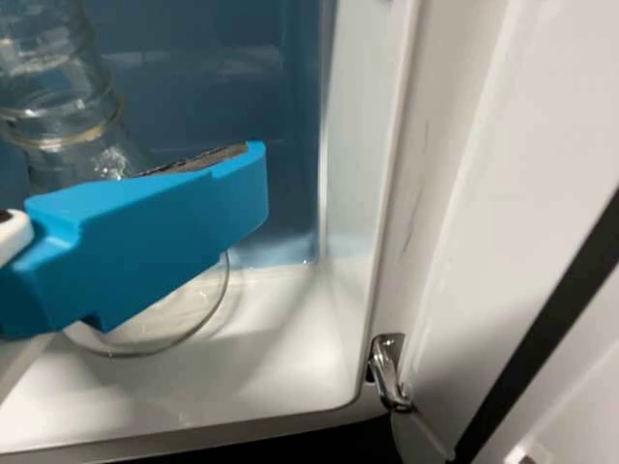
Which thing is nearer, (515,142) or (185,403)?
(515,142)

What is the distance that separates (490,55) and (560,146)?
22 millimetres

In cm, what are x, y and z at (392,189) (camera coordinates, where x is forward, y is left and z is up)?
(10.7, -2.2, 1.1)

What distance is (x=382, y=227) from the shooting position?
0.380 feet

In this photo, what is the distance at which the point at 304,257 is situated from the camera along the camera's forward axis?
0.244 meters

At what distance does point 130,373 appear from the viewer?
0.651 ft

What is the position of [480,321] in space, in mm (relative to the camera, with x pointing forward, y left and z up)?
(104, -43, -22)

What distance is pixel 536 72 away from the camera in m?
0.072

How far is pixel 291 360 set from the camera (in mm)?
200

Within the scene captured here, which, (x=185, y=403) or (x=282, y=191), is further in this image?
(x=282, y=191)

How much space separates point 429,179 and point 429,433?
0.094 m

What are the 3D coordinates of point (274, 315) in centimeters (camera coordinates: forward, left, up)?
(21.8, 1.6, -4.3)

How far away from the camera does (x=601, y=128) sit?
0.065 m

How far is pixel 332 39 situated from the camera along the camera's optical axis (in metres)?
0.143

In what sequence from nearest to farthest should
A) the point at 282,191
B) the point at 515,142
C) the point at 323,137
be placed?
1. the point at 515,142
2. the point at 323,137
3. the point at 282,191

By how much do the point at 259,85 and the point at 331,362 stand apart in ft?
0.615

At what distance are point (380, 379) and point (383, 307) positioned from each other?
0.035 metres

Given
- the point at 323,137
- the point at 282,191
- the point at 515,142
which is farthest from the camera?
the point at 282,191

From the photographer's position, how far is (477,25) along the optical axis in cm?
7.8

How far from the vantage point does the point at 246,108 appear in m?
0.294

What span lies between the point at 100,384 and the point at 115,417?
19mm

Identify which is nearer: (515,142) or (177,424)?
(515,142)

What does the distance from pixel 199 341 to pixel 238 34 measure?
0.185 m
